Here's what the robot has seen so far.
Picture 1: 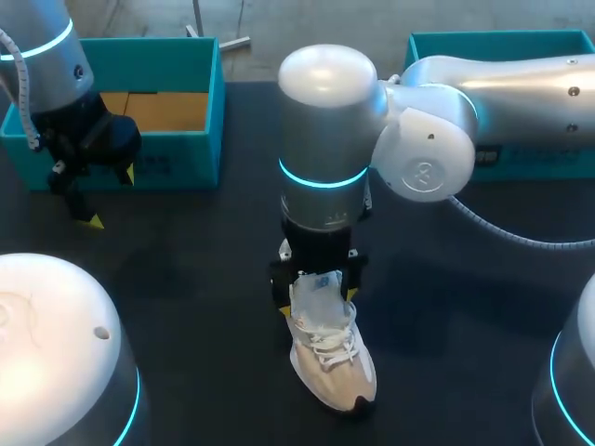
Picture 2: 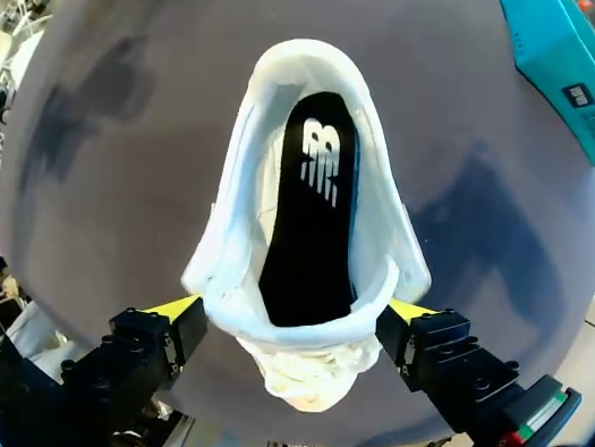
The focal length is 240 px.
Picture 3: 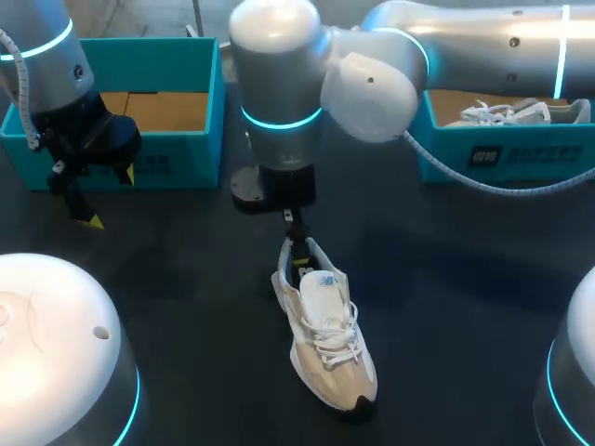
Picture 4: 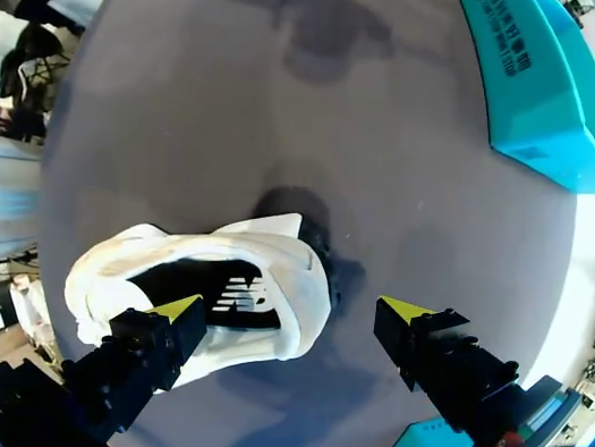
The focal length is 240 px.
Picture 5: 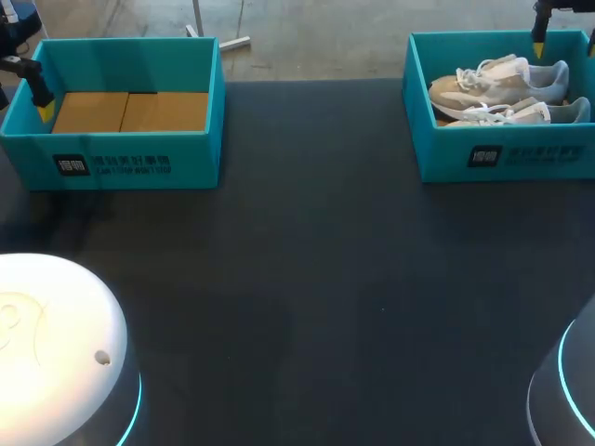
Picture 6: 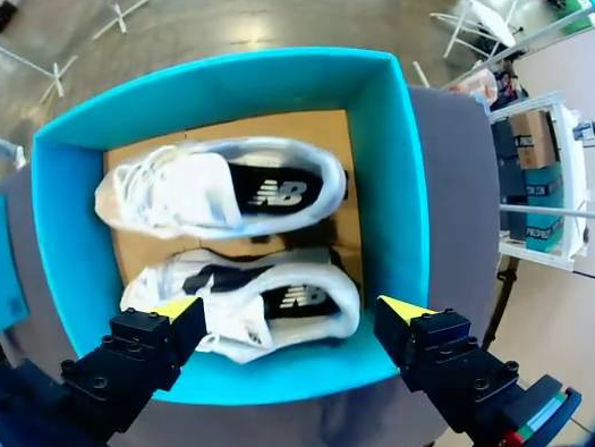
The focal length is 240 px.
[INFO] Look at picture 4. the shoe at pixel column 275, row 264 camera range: 124 mm.
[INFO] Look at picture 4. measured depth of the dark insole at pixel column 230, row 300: 176 mm.
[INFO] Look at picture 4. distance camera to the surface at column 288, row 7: 191 mm.
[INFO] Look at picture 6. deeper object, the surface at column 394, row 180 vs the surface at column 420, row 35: The surface at column 420, row 35.
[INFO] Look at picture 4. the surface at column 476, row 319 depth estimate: 225 mm.
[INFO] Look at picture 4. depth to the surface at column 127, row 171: 207 mm.
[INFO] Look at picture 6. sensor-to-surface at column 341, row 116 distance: 288 mm.
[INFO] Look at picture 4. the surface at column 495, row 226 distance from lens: 214 mm.
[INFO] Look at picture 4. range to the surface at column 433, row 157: 208 mm.
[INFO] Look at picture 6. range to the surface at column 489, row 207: 345 mm.
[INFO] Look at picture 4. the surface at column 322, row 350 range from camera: 225 mm.
